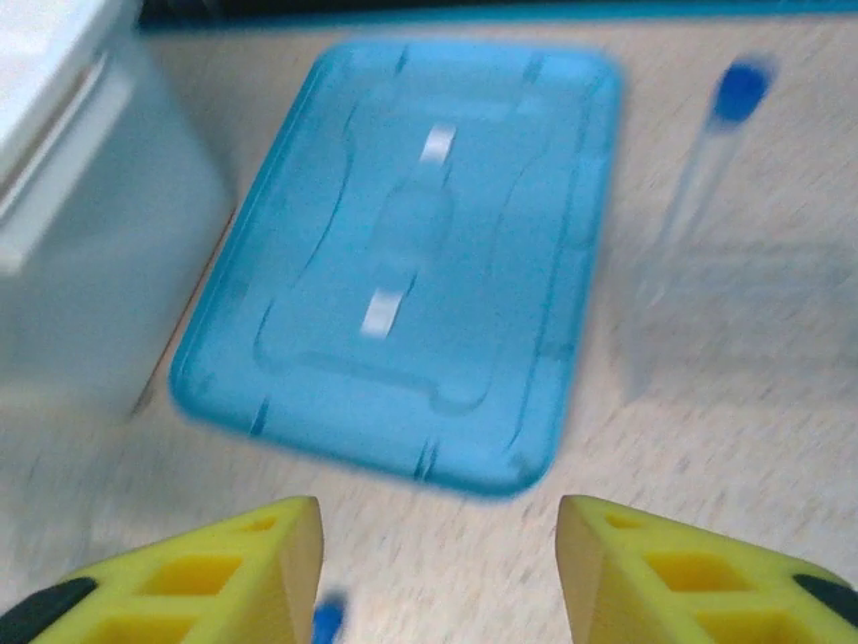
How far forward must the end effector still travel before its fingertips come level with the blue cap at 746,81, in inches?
5.0 in

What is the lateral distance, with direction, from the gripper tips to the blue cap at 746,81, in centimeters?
right by 10.4 cm

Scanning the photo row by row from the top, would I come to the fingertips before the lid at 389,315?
no

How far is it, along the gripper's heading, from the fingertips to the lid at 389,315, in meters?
0.237 m

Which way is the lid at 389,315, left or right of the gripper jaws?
left

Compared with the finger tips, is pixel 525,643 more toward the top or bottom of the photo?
bottom

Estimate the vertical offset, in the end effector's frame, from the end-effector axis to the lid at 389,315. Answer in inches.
down by 2.8 in

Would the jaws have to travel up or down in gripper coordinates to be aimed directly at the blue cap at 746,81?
up

